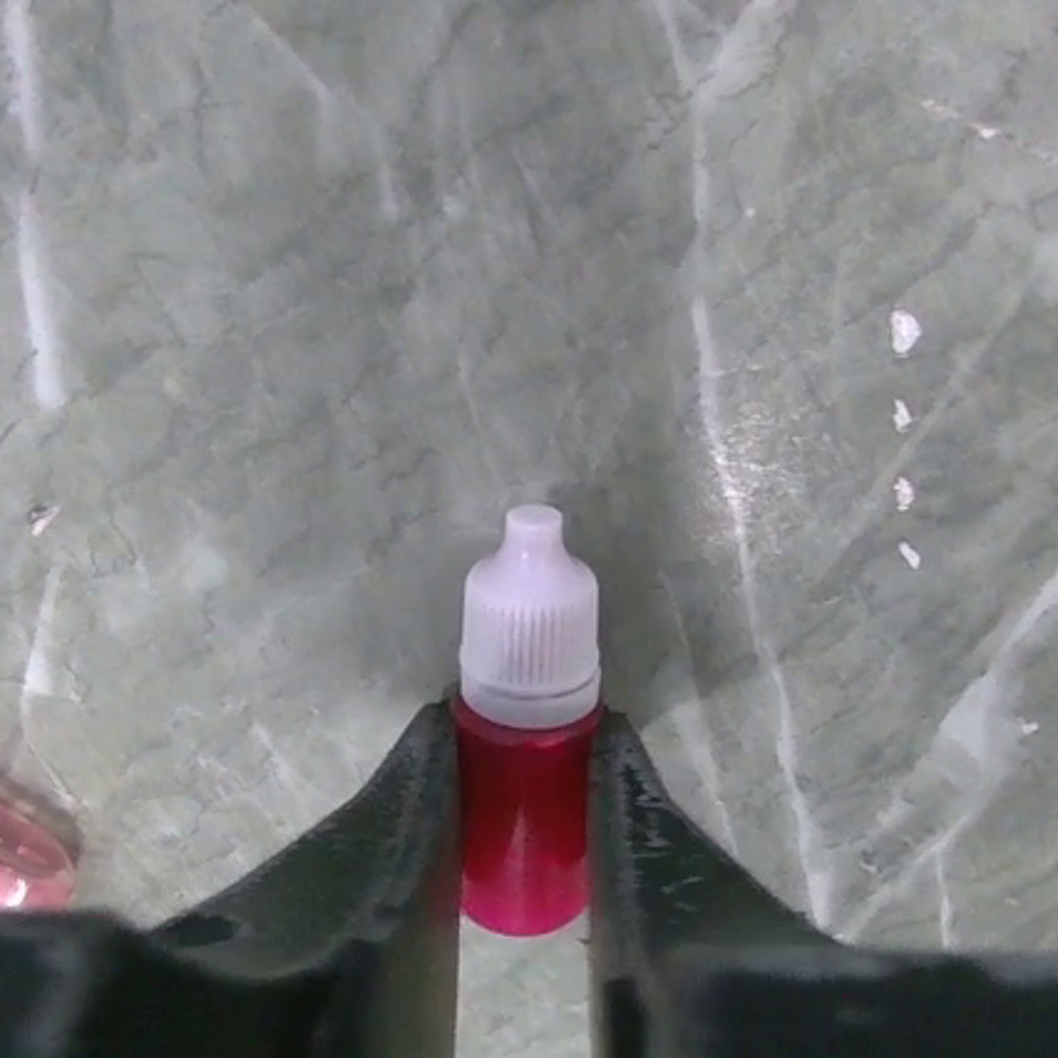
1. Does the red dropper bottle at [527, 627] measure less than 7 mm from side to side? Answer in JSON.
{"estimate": false}
